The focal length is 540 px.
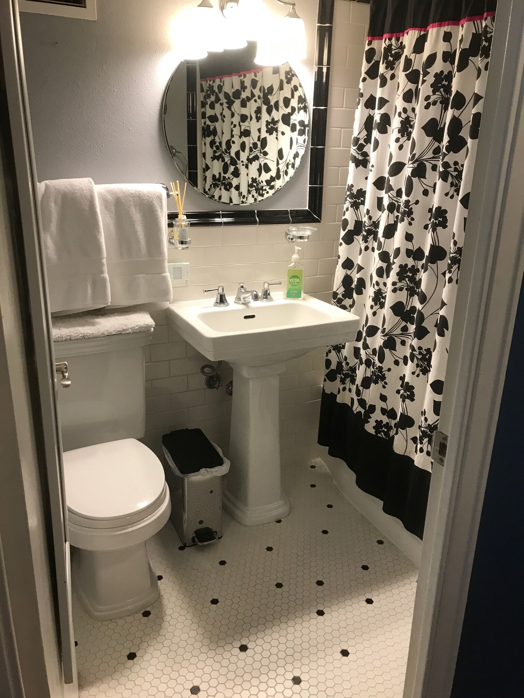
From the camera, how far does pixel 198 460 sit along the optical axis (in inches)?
85.3

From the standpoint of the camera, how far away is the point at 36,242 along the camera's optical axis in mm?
968

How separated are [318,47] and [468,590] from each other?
205 cm

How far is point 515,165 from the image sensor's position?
2.86 feet

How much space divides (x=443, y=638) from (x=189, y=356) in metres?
1.53

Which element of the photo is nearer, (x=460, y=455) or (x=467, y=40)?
(x=460, y=455)

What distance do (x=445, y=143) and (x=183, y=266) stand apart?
106 centimetres

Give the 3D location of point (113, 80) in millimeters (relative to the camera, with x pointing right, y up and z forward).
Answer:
(-526, 952, 1923)

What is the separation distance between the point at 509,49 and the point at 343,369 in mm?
1677

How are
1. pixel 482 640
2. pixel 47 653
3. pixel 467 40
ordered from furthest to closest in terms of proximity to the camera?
pixel 467 40 > pixel 482 640 > pixel 47 653

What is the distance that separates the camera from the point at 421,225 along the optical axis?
1.88 meters

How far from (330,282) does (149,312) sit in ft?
2.90

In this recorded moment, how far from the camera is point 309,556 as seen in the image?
2.18 metres

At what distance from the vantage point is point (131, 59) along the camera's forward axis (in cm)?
193

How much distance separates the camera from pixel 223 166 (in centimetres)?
219

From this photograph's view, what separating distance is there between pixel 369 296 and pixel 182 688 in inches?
59.3

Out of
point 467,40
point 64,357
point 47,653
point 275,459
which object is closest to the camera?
point 47,653

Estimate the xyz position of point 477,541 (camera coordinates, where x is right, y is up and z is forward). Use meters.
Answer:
(0.43, -0.39, 1.09)

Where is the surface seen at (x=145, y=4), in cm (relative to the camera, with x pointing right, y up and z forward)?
(-40, 119, 188)

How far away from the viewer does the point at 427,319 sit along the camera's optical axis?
1.88 meters

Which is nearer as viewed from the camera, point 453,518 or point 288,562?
point 453,518

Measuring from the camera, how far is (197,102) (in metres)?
2.08
